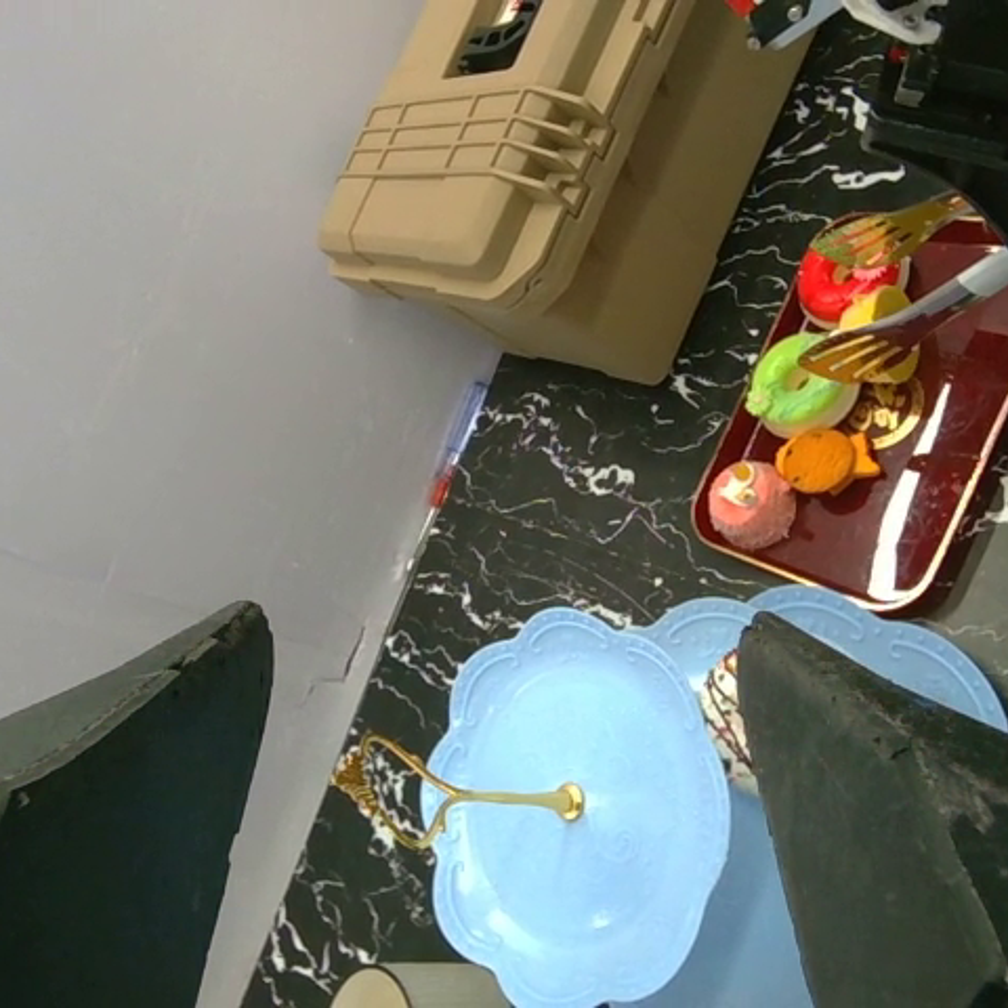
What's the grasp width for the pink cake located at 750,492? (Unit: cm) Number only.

5.3

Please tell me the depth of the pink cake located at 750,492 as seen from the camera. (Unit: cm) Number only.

56.3

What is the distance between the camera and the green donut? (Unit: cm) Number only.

55.9

